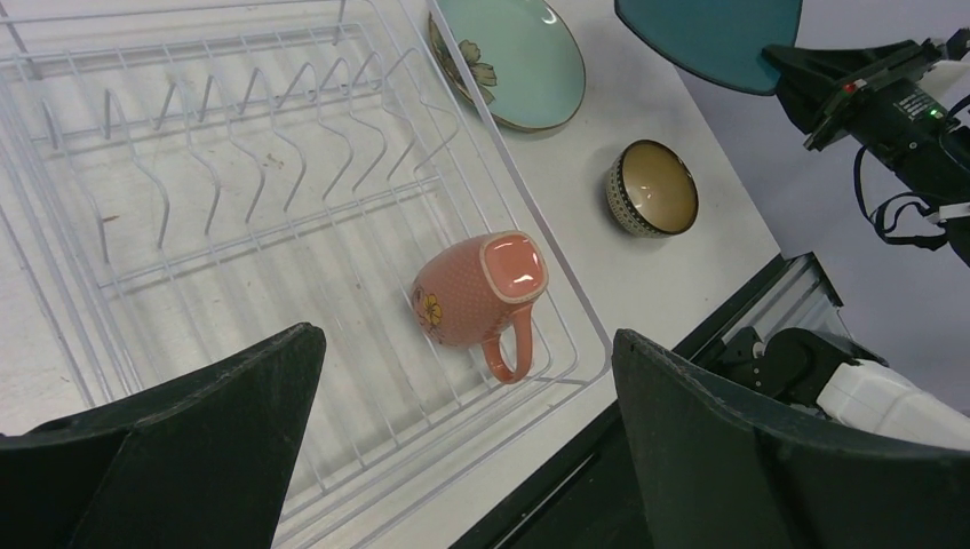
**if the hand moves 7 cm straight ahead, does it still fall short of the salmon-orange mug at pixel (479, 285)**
yes

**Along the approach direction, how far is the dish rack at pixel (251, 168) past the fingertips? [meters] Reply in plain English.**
Moving straight along its axis, the tool tip reaches the level of the dish rack at pixel (251, 168) after 0.245 m.

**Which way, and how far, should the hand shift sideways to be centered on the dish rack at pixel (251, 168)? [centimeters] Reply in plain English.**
The sideways correction needed to align the end effector with the dish rack at pixel (251, 168) is 18.9 cm to the left.

